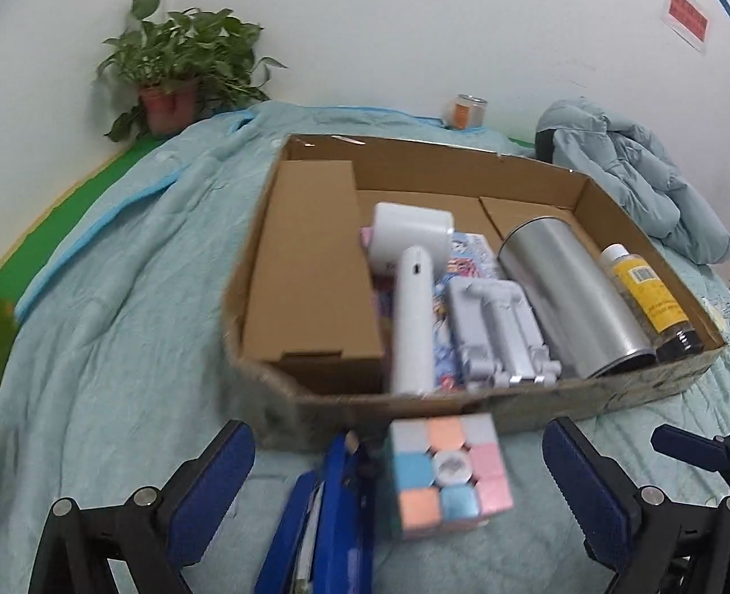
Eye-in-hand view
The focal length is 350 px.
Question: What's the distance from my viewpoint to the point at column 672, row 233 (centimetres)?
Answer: Depth: 48.6 cm.

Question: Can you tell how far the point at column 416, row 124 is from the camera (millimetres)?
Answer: Its depth is about 790 mm.

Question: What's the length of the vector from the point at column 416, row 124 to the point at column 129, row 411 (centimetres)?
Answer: approx 83.0 cm

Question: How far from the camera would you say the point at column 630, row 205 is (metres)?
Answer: 0.489 m, roughly.

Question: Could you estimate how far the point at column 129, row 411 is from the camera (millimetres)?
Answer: About 206 mm from the camera.

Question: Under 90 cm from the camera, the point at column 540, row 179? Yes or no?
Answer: Yes

